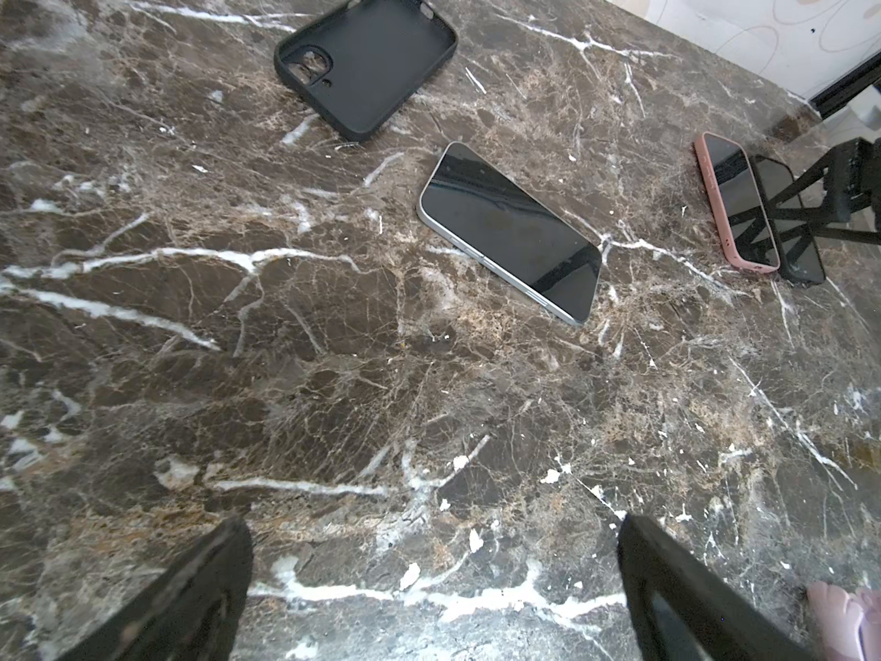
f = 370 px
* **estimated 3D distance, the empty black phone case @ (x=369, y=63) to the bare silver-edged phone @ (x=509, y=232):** 15.5 cm.
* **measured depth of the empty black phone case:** 27.1 cm.
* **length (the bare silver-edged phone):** 14.7 cm.
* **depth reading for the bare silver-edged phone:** 26.6 cm.
